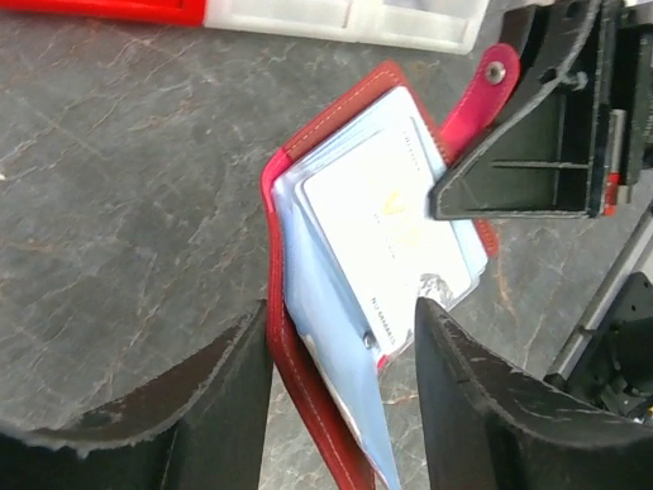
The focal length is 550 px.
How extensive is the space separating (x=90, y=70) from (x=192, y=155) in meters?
0.076

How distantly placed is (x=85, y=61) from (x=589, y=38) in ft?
0.906

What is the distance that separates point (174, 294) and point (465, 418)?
0.834ft

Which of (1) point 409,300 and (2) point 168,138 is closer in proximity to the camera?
(1) point 409,300

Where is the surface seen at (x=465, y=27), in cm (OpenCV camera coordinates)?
(11.8, -18.4, 45.6)

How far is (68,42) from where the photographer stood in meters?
0.328

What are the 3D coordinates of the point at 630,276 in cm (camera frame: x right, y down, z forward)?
(30.3, 3.2, 52.8)

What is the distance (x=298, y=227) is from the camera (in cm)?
19.3

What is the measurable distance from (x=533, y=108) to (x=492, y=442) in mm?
207

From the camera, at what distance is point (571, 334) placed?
46.7 cm

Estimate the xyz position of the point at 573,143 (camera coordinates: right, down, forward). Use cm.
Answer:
(11.4, -4.7, 24.6)

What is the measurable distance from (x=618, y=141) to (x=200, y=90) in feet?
0.827

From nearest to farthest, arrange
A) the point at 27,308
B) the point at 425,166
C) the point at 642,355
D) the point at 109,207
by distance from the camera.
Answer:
the point at 425,166, the point at 27,308, the point at 109,207, the point at 642,355

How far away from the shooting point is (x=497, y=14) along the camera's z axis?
565mm

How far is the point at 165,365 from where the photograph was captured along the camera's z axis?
299 mm

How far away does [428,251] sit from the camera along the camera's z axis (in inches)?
9.06

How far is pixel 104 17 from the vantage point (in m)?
0.320

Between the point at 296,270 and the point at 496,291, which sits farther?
the point at 496,291

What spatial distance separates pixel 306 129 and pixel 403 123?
0.040 meters

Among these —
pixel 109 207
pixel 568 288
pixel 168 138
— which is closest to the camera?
pixel 109 207

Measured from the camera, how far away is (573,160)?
9.71 inches

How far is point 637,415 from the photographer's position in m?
0.452

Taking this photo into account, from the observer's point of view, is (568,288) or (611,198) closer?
(611,198)
